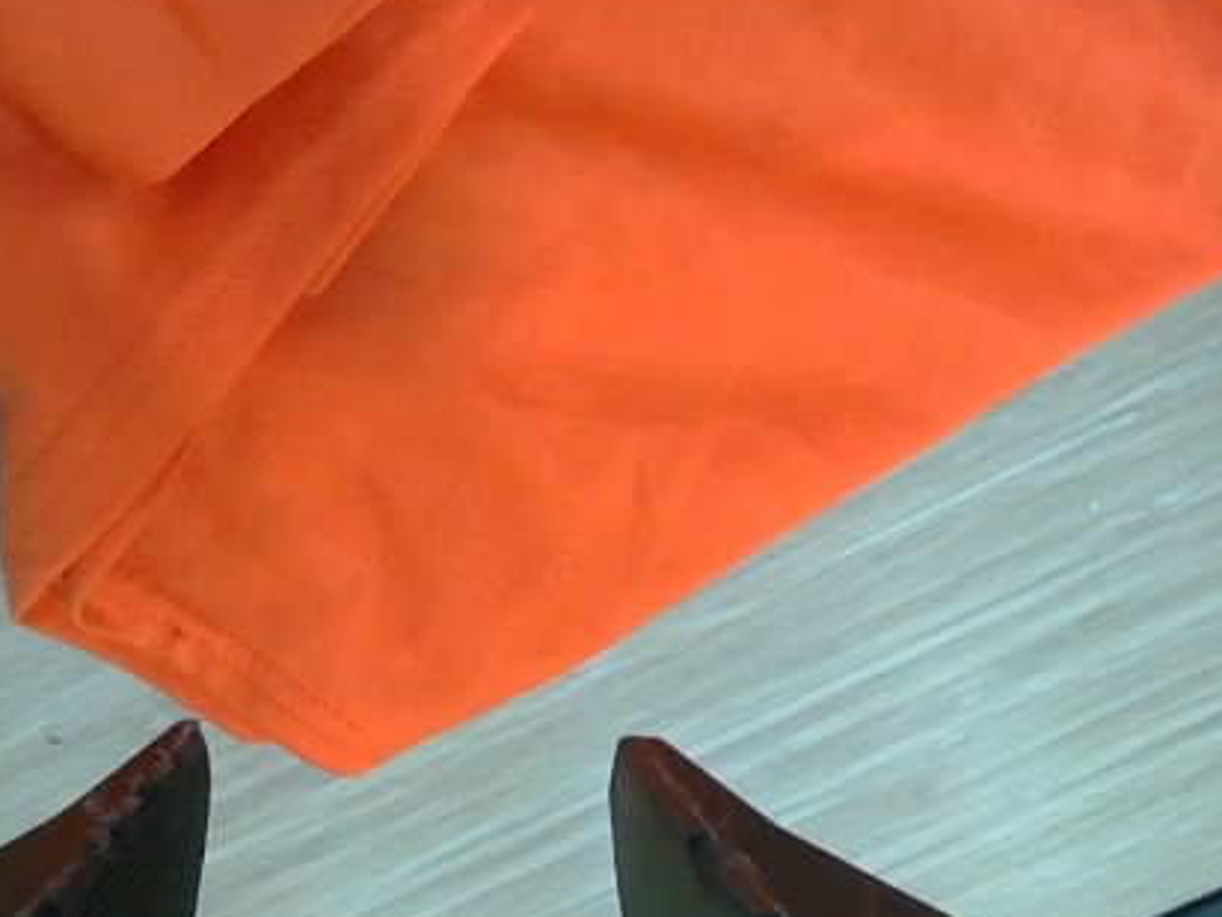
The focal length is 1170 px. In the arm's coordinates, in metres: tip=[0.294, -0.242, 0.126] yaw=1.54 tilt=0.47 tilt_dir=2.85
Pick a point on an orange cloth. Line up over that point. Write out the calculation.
Orange cloth: pixel (431, 268)
Spot straight below the gripper: (357, 493)
Error right in the image ≈ 0.015 m
Error up in the image ≈ 0.044 m
Image right, in the arm's axes = (cos(yaw), sin(yaw)) = (cos(1.54), sin(1.54)) = (0.031, 1.000)
Image up, in the arm's axes = (-sin(yaw), cos(yaw)) = (-1.000, 0.031)
Move = error right · image right + error up · image up = 0.015 · (0.031, 1.000) + 0.044 · (-1.000, 0.031) = (-0.044, 0.016) m
New position = tip + move = (0.294, -0.242) + (-0.044, 0.016) = (0.250, -0.226) m
Length of the move = √((-0.044)² + 0.016²) = 0.047 m
Lined up already (within 0.02 m)? 0.047 ≥ 0.02, so no
